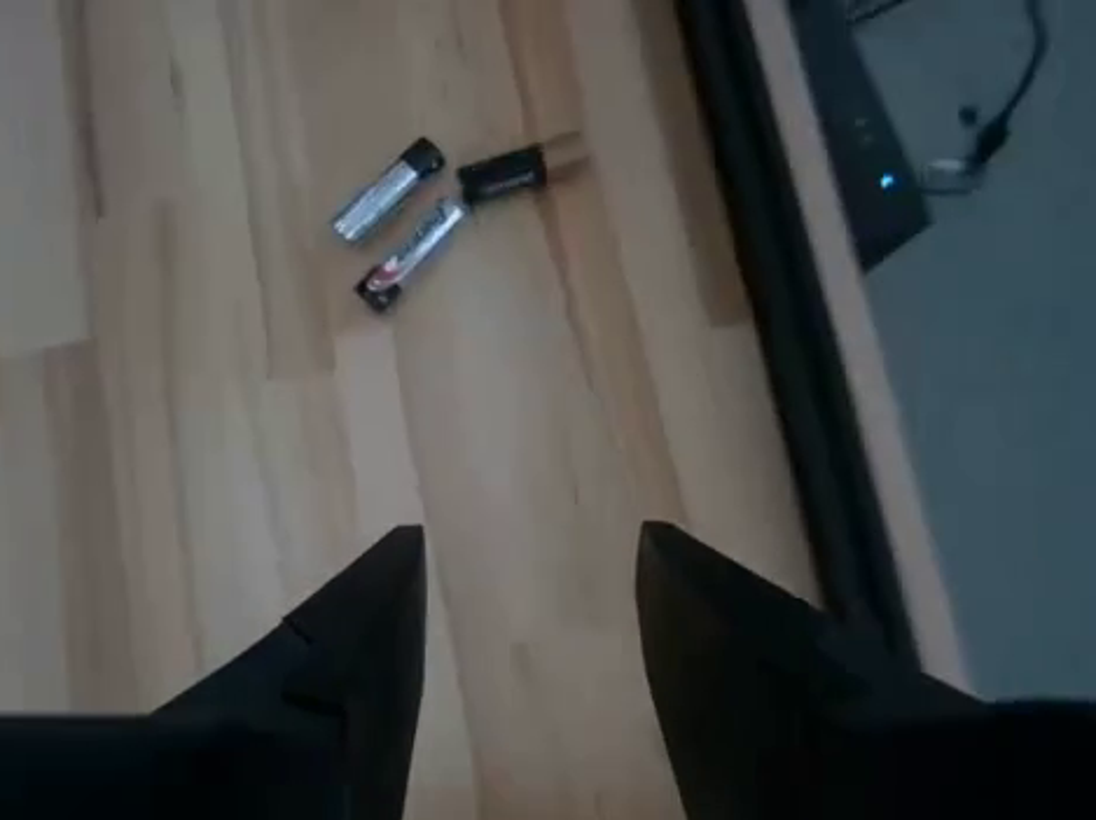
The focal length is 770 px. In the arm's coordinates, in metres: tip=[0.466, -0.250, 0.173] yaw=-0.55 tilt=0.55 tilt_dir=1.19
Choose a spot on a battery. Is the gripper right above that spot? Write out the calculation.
Battery: at (370, 209)
Where the gripper would land: (519, 559)
Gap right in the picture ≈ -0.053 m
Gap up in the picture ≈ 0.129 m
Picture right, in the arm's axes = (cos(yaw), sin(yaw)) = (cos(-0.55), sin(-0.55)) = (0.853, -0.523)
Picture up, in the arm's axes = (-sin(yaw), cos(yaw)) = (0.523, 0.853)
Move = gap right · picture right + gap up · picture up = -0.053 · (0.853, -0.523) + 0.129 · (0.523, 0.853) = (0.022, 0.138) m
Goal = tip + move = (0.466, -0.250) + (0.022, 0.138) = (0.488, -0.112) m
Length of the move = √(0.022² + 0.138²) = 0.140 m
Lined up (within 0.02 m)? 0.140 ≥ 0.02, so no
